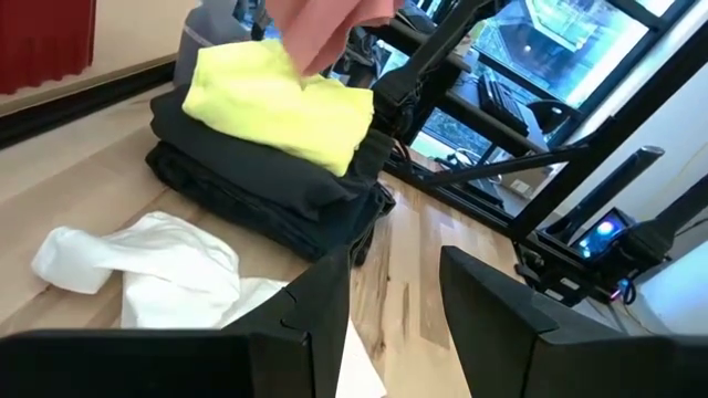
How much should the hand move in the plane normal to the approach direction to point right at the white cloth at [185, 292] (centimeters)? Left by 15 cm; down by 11 cm
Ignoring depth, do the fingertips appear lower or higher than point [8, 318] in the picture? Higher
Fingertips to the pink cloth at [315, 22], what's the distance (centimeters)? 33 cm
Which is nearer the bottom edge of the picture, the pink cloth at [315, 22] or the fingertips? The fingertips
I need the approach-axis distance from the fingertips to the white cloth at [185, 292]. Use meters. 0.15 m
